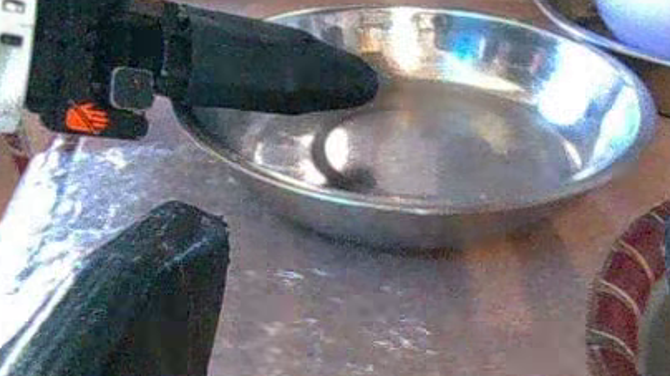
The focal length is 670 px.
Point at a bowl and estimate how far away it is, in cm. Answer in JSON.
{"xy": [501, 118], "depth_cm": 26.7}
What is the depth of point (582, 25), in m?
0.319
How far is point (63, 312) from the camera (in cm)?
6.5
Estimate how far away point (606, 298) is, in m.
0.189
